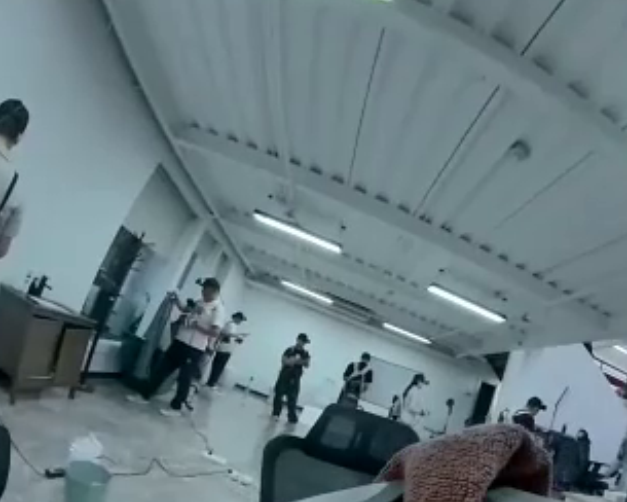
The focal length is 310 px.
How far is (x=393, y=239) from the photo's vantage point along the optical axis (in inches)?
156.95

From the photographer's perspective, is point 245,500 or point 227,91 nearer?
point 245,500

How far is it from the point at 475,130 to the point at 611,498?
3269 mm

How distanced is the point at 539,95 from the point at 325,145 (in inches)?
77.27

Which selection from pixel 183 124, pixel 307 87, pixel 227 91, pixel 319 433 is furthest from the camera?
pixel 183 124

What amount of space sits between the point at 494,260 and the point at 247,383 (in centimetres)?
430.1

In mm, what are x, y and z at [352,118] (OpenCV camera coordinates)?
(270, -1082, 2566)

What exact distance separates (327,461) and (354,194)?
9.512 ft

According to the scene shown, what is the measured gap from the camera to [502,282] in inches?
139.90

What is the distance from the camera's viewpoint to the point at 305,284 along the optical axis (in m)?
5.470

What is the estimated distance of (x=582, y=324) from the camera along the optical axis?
2.956 metres

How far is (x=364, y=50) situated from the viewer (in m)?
1.974

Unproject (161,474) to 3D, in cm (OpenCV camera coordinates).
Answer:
(-124.9, 152.1, 197.1)

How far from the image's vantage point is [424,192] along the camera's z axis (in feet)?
9.489

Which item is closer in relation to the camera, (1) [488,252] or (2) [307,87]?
(2) [307,87]

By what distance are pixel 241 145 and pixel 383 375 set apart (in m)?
3.724

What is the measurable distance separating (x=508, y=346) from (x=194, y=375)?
4.420 m

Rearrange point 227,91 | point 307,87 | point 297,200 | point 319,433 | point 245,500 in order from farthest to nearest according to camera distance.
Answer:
point 297,200 → point 227,91 → point 307,87 → point 245,500 → point 319,433

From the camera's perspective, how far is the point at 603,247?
2055 mm

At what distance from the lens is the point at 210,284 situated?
388.9 centimetres

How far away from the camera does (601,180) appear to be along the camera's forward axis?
64.17 inches

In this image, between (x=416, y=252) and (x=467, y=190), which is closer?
(x=467, y=190)

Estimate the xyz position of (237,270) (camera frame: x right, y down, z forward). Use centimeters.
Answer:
(-135.0, 32.2, 580.5)
